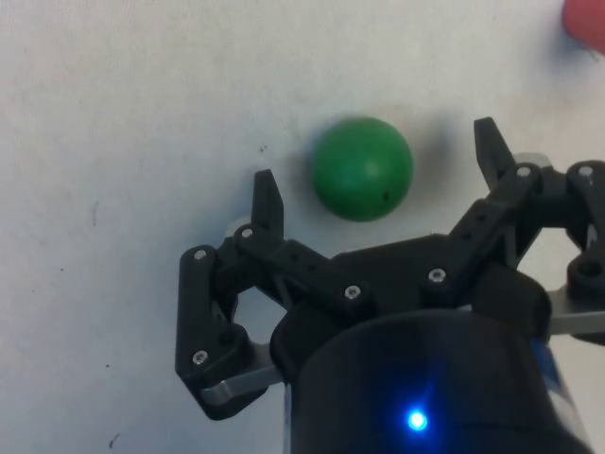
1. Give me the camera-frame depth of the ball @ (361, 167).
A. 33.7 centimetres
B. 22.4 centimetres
B
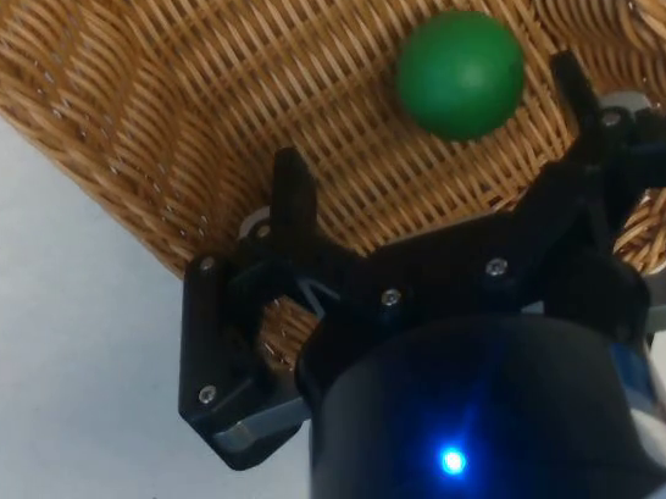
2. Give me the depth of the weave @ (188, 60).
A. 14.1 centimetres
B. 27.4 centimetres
B
